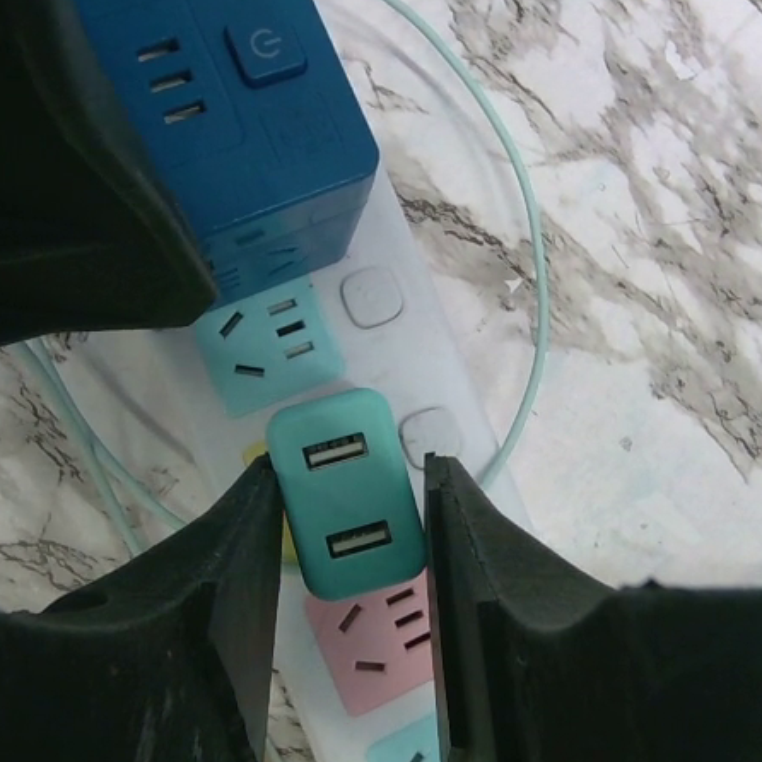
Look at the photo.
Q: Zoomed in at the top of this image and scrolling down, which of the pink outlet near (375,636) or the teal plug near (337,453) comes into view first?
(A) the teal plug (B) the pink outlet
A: A
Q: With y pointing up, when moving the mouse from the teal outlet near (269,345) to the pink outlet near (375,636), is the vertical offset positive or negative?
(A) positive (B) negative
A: B
